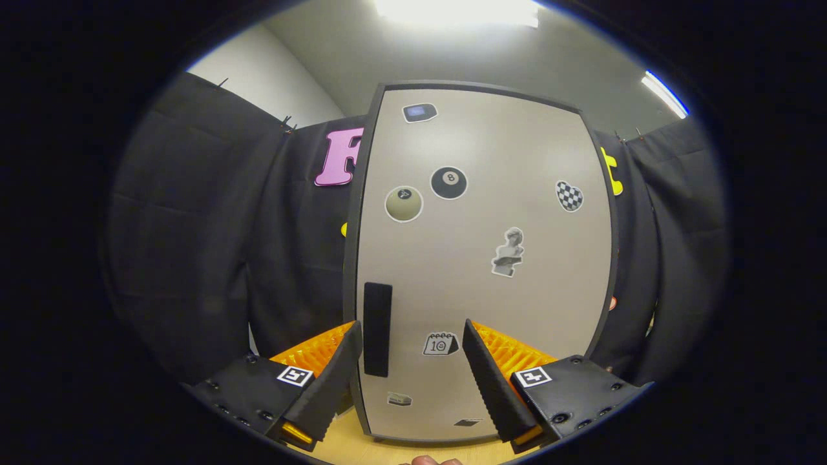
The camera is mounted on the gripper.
If paint floods the photo upward from the bottom, does the black billiard ball sticker at (449, 181) stay clear of it longer than the black vertical bar handle?

yes

Turn the image a quarter turn counterclockwise. Which of the black-and-white chequered heart sticker at (570, 194) or the black vertical bar handle would then be further right?

the black vertical bar handle

Suppose the picture is reflected across a vertical line. Would the black vertical bar handle then sit to the left or right of the black-and-white chequered heart sticker at (570, 194)?

right

If the arms must not cross, with one working from the image's left and the other from its right, which object goes to the left arm, the black-and-white chequered heart sticker at (570, 194) or the black vertical bar handle?

the black vertical bar handle

